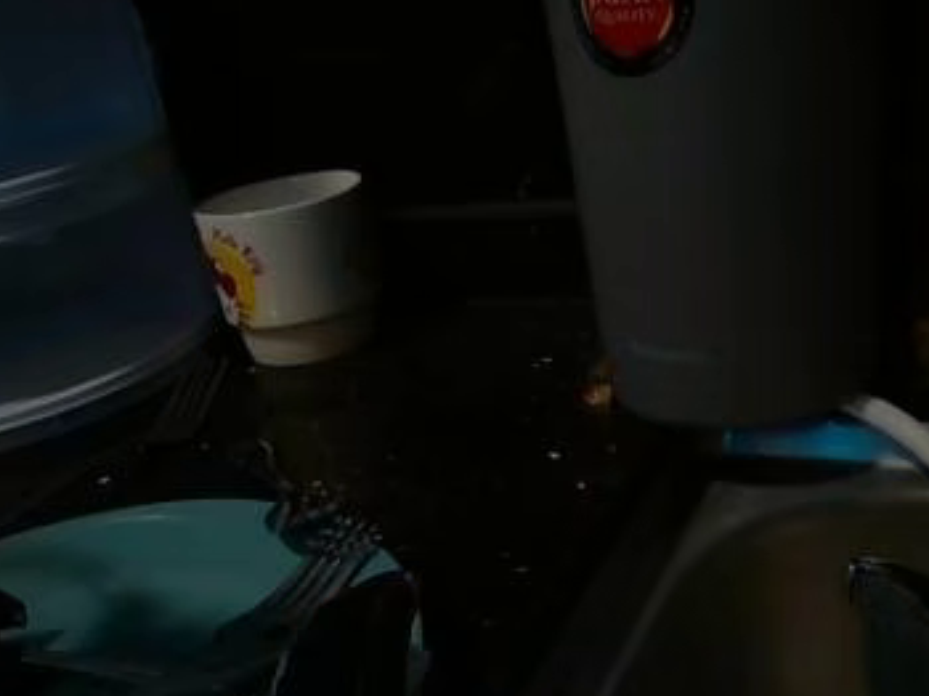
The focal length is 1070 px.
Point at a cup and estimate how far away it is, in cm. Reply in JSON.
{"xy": [290, 253], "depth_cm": 51.6}
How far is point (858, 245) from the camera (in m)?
0.398
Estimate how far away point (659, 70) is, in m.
0.363
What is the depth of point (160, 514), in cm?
37.6
